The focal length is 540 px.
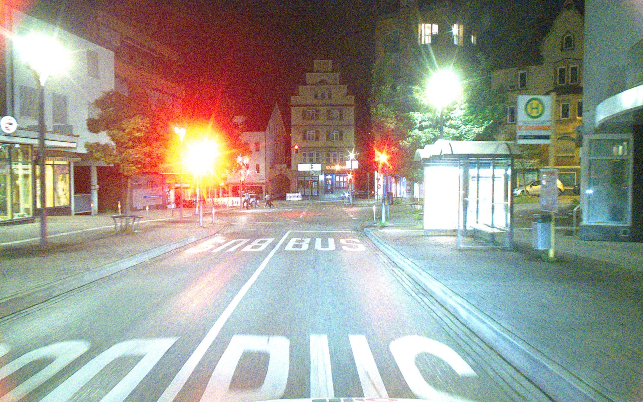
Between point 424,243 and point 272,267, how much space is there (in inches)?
211

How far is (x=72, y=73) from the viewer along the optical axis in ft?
99.4

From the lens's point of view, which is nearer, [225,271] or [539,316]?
[539,316]

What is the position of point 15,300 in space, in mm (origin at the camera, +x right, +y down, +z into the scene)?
(-4346, 1366, 7551)

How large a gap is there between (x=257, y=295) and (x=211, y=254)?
624 centimetres

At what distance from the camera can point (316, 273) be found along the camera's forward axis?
10.3 meters

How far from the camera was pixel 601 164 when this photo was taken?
53.1 feet

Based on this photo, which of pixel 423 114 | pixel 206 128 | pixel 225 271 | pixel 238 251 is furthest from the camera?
pixel 206 128

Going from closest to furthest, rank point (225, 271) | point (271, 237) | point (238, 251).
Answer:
1. point (225, 271)
2. point (238, 251)
3. point (271, 237)

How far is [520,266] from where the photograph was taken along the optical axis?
403 inches

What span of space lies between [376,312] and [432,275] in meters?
2.49

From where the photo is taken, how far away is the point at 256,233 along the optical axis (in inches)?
827

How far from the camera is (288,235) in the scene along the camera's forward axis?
19.8m

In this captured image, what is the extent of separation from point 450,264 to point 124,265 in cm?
693

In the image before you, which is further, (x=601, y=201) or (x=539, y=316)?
(x=601, y=201)

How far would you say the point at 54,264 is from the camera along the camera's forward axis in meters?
11.3

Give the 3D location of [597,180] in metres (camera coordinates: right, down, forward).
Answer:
(8.14, -0.49, 16.26)

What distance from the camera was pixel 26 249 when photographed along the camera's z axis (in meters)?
14.3

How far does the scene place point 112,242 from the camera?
16227 mm

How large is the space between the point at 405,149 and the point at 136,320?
16.2 m

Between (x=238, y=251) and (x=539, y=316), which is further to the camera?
(x=238, y=251)

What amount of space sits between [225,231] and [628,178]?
14.9 meters

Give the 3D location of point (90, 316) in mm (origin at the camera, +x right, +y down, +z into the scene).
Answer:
(-3043, 1456, 6961)
